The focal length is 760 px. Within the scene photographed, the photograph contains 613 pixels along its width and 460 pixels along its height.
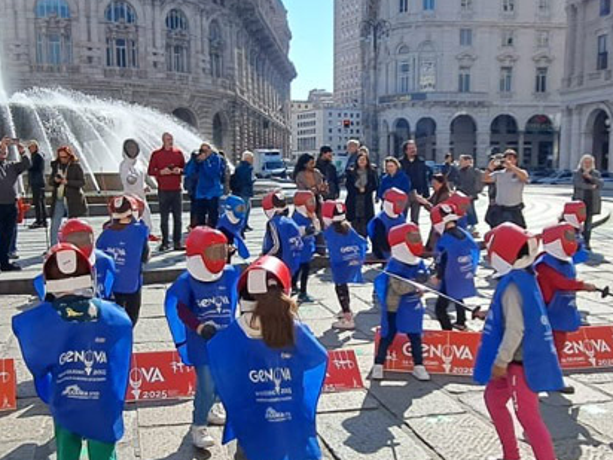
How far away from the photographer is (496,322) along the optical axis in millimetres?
4209

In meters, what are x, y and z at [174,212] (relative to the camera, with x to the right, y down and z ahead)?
(-2.12, -0.27, 12.38)

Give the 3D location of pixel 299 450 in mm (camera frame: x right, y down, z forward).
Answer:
(-29, 1003, 3403)

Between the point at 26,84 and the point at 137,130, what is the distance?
28288 mm

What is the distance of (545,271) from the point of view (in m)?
4.99

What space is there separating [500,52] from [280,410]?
5814cm

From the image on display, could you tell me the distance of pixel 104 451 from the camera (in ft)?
11.8

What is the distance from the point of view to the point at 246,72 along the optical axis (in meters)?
65.2

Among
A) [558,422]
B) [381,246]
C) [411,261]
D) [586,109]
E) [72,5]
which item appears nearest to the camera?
[558,422]

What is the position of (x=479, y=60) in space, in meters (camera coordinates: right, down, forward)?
(13.01, -12.58, 57.74)

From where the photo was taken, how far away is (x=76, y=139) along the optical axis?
22.9 metres

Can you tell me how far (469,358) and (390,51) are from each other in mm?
55260

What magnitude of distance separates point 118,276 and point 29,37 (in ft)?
156

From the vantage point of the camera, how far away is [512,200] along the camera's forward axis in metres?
11.8

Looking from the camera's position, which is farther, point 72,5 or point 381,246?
point 72,5

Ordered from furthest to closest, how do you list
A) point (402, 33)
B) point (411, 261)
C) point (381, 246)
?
point (402, 33) > point (381, 246) > point (411, 261)

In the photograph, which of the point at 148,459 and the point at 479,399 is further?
the point at 479,399

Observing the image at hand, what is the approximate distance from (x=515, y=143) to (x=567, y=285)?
56493 mm

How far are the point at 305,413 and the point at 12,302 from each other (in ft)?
23.6

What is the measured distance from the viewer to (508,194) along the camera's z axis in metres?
11.7

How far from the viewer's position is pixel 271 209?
8.80 m

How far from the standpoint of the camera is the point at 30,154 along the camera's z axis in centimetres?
1288

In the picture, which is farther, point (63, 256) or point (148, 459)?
point (148, 459)
